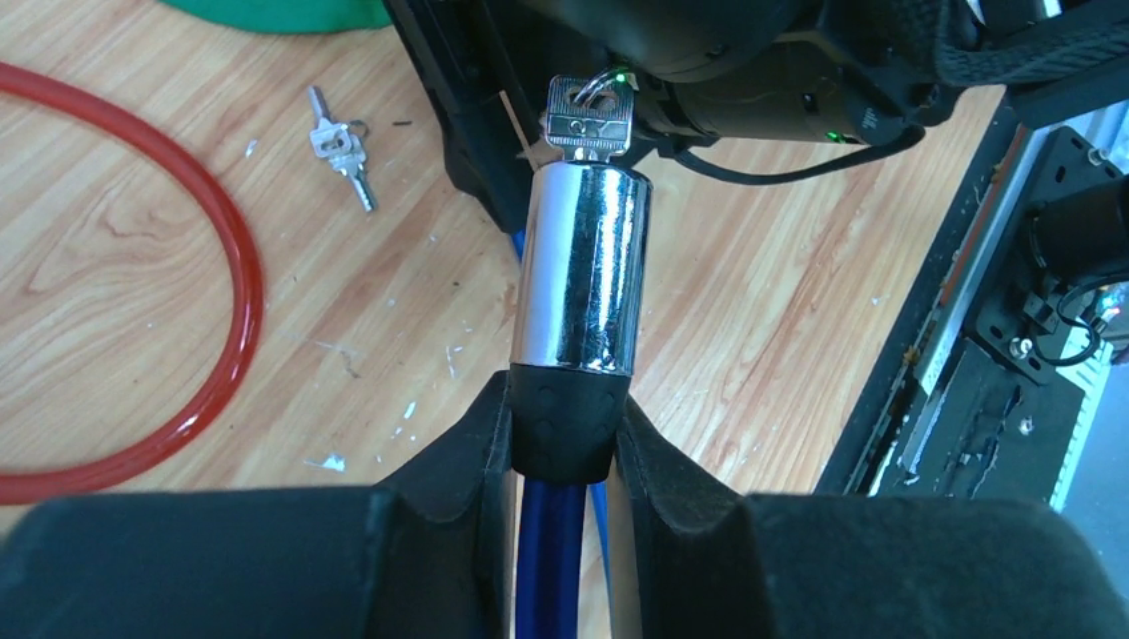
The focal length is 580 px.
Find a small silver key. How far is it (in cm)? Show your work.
Pixel: (586, 127)
Opposite edges: (545, 113), (632, 119)
Apparent size = sqrt((632 - 545)^2 + (119 - 113)^2) = 87 px
True size: about 1.7 cm
Distance = focal length * true size / apparent size = 580 * 1.7 / 87 = 11.3 cm
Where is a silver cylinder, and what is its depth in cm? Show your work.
Pixel: (590, 203)
Opposite edges: (571, 369), (596, 162)
Apparent size = sqrt((596 - 571)^2 + (369 - 162)^2) = 209 px
True size: about 3.8 cm
Distance = focal length * true size / apparent size = 580 * 3.8 / 209 = 10.5 cm
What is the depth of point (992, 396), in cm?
37.4
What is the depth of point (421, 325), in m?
0.289
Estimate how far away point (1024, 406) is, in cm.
37.5
